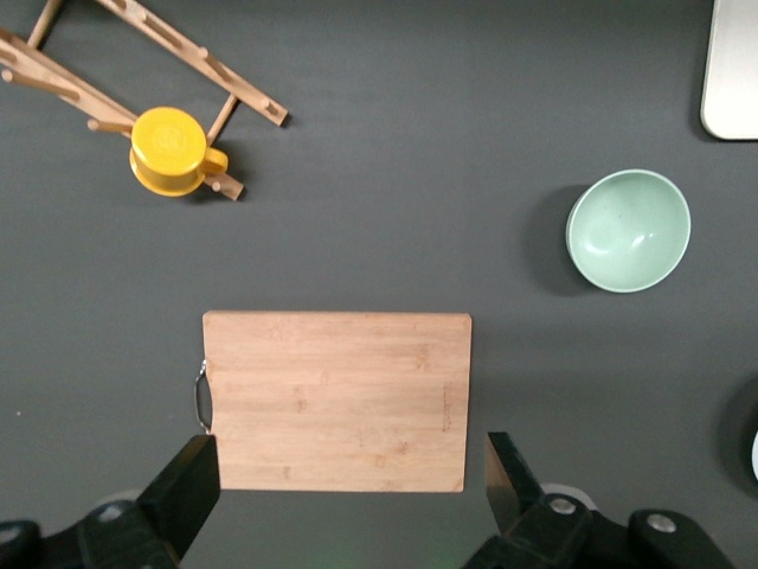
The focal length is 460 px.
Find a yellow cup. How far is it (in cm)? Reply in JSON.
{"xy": [172, 149], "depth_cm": 44.3}
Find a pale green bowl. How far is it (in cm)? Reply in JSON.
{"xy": [628, 231], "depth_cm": 55.0}
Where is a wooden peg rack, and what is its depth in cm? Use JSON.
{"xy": [185, 46], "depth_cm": 48.2}
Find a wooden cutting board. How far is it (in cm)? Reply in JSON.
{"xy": [338, 400], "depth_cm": 58.5}
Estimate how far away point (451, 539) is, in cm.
63.3
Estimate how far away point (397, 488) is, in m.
0.605
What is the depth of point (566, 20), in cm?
52.0
